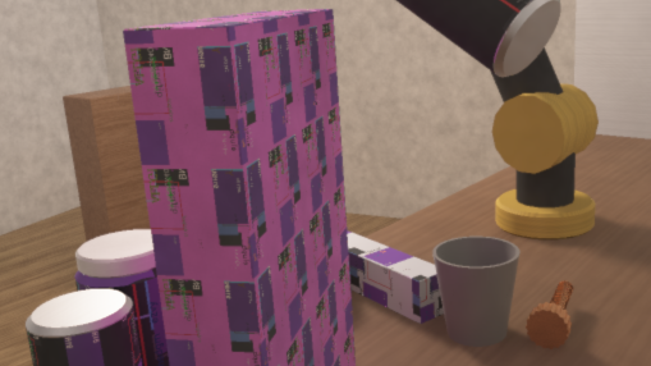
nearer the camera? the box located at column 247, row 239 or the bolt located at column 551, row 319 Looks like the box.
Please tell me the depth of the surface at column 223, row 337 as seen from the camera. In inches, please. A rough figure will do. Estimated at 16 in.
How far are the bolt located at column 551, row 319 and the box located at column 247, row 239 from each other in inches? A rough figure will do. Close to 13 in.
